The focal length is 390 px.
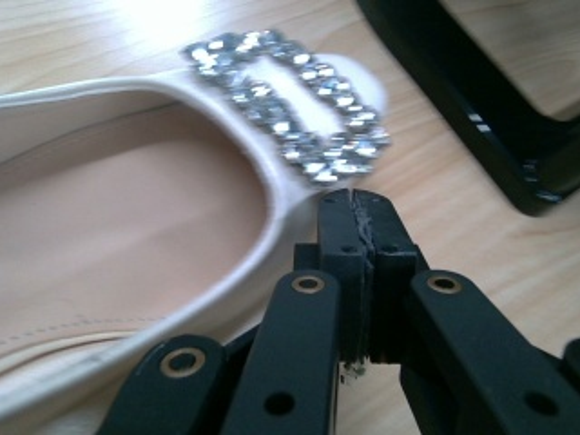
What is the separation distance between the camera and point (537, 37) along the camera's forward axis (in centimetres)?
22.0

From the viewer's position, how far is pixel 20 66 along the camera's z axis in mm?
145

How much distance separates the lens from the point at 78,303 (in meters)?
0.116

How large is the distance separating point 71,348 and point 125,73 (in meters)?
0.100

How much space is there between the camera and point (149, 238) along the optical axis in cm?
12.8

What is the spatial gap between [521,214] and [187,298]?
13.9cm

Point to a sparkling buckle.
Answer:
(290,100)

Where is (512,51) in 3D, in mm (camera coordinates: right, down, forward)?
(122, -92, 209)

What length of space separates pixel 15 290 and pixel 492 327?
0.400 feet

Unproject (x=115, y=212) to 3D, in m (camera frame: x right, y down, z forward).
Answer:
(-0.056, -0.001, 0.129)

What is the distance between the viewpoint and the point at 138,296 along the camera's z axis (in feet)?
0.393

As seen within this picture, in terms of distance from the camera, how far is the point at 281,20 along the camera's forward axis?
0.182 meters

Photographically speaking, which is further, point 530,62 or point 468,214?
point 530,62

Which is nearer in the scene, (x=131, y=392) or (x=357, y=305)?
(x=131, y=392)

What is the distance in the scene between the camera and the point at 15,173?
0.129 meters

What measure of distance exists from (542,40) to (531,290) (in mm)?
159

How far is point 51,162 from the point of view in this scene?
133 millimetres
